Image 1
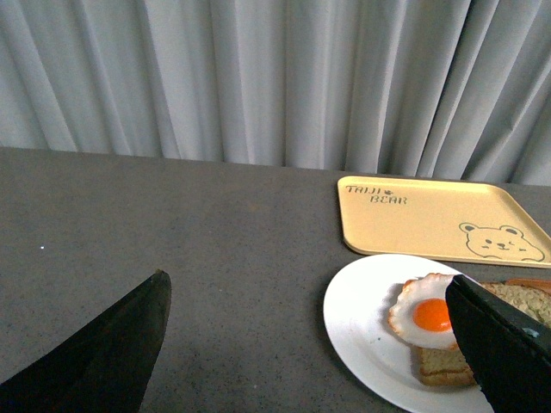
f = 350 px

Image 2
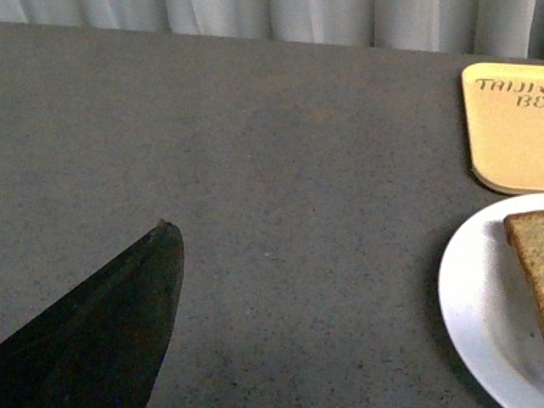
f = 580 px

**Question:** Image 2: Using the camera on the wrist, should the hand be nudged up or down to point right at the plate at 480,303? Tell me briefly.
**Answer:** Looks like down.

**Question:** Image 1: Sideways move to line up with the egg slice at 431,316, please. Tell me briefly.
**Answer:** Best guess: 15.0cm right.

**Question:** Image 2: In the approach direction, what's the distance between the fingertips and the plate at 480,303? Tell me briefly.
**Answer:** 17.8cm.

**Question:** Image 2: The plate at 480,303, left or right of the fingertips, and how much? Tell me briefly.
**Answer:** Roughly 6.9cm right.

